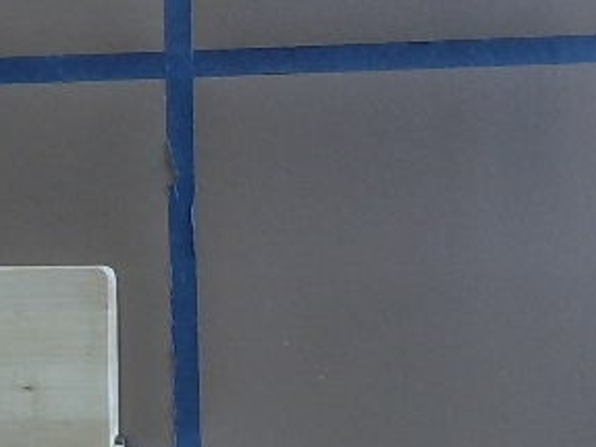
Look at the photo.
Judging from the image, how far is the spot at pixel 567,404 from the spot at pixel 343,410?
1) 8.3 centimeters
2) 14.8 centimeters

1

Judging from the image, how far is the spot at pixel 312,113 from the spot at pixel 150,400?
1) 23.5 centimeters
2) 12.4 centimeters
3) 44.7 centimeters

2

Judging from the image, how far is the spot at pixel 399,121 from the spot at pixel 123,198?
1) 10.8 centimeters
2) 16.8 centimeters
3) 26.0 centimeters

1

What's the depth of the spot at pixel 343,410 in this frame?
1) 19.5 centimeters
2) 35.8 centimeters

2

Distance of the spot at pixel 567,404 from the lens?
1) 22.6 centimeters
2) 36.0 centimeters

2

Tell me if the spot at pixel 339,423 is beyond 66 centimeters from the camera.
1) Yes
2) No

2

